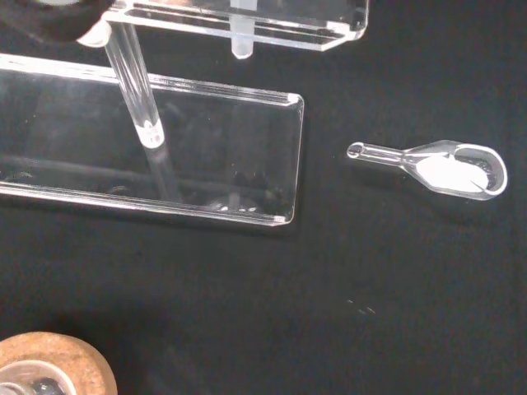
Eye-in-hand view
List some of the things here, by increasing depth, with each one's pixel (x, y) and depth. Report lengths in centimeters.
1. clear plastic tray: [312, 25], 16.0 cm
2. translucent plastic tube: [123, 52], 23.6 cm
3. clear plastic tray: [67, 132], 33.7 cm
4. glass weighing funnel: [471, 171], 33.9 cm

